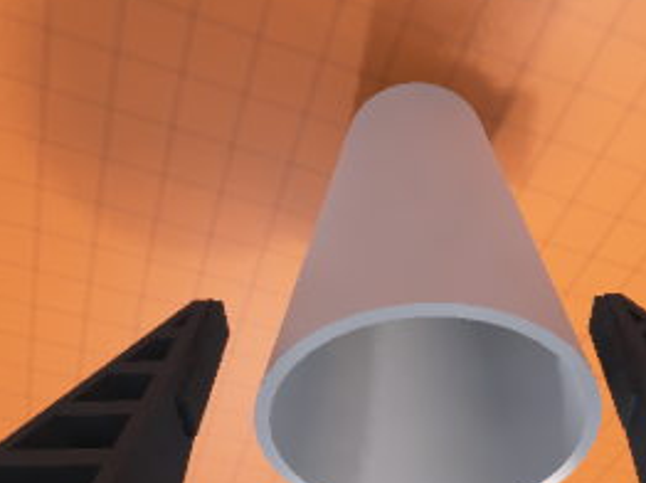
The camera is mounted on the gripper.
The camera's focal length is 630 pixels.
Q: The cup — how far ahead of the fingertips along the approach axis?
A. 14 mm
B. 29 mm
A: A
Q: Going 70 mm along the direction the fingers point: short of the spot at x=625, y=190 still?
A. Yes
B. No
A: A
Q: Please estimate the fingertips' distance from the spot at x=607, y=203.
A. 75 mm
B. 122 mm
A: B
Q: Camera view: the spot at x=625, y=190 left or right of the gripper?
A. left
B. right
A: B
Q: If the jaws kept going straight ahead, would they pass within 20 mm of the cup?
A. No
B. Yes
A: A
